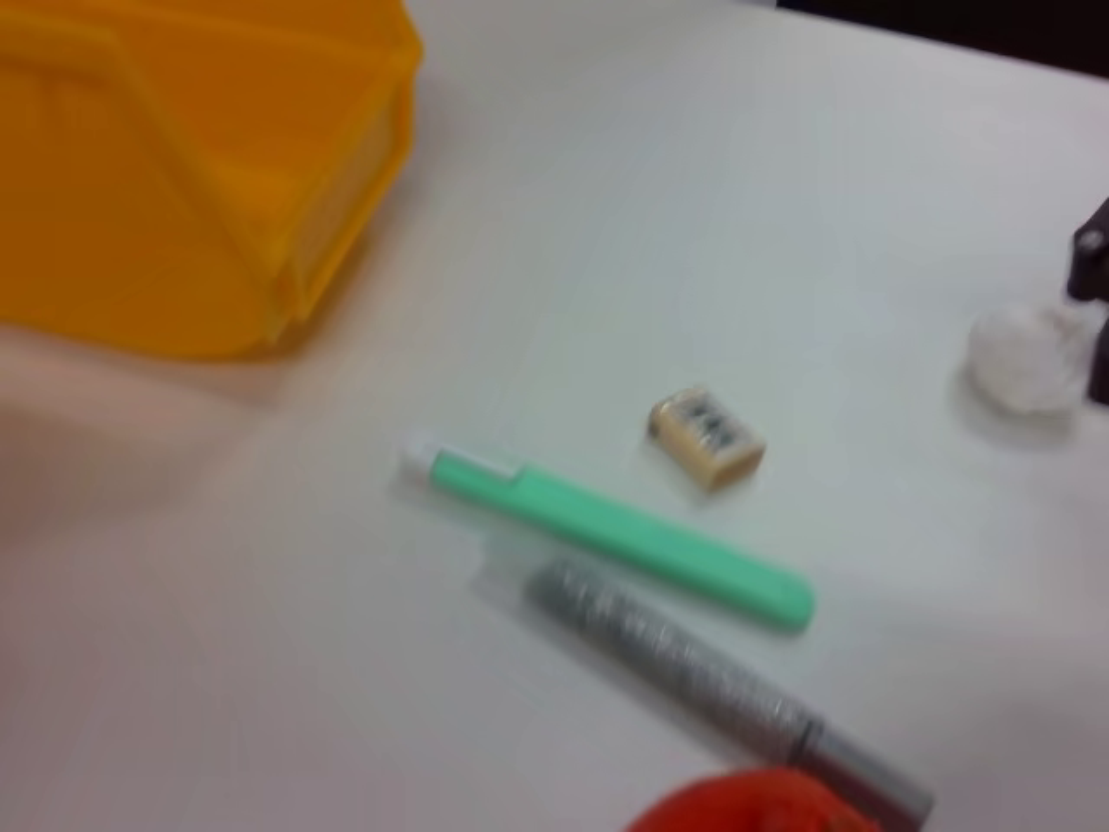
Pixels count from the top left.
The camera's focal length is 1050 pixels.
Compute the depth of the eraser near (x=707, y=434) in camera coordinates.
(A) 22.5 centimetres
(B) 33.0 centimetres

B

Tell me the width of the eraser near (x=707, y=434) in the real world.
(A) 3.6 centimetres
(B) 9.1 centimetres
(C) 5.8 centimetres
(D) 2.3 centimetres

D

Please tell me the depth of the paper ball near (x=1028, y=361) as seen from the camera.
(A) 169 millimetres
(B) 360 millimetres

B

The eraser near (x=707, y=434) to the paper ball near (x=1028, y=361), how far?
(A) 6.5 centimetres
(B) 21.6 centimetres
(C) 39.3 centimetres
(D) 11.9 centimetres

D

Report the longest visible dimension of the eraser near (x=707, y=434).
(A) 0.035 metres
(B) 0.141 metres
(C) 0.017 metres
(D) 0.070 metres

A

